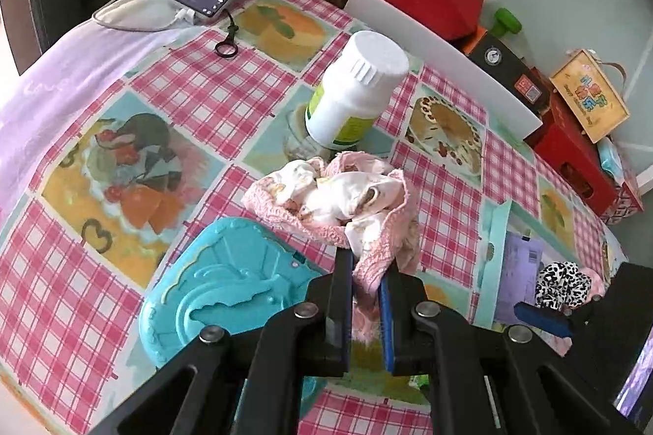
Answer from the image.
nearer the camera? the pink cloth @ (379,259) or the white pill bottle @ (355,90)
the pink cloth

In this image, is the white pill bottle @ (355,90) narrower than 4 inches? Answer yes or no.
Yes

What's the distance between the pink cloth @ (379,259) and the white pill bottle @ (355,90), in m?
I get 0.145 meters.

